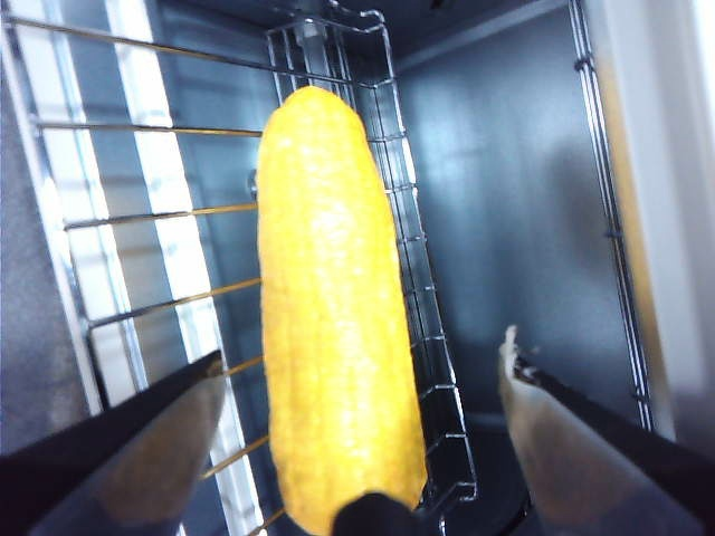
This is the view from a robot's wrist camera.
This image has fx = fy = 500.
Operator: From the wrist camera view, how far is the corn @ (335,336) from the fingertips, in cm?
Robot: Around 1.9 centimeters
